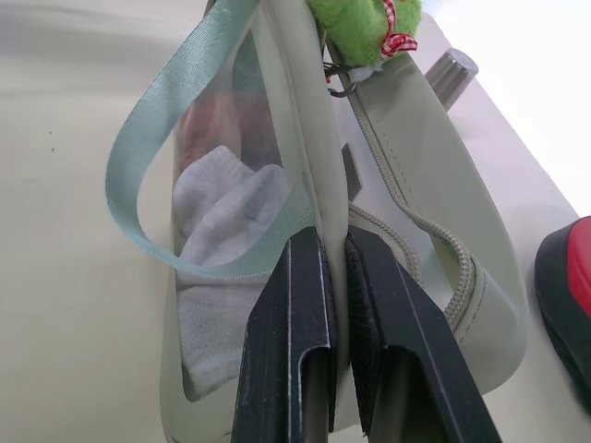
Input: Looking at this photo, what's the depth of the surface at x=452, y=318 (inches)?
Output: 3.6
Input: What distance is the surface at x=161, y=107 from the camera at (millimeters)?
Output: 144
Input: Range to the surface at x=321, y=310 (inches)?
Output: 2.5
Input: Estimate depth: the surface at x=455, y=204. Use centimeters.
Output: 12.8
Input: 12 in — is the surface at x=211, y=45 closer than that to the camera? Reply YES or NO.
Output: YES.
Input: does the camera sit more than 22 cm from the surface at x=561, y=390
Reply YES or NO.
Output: YES.
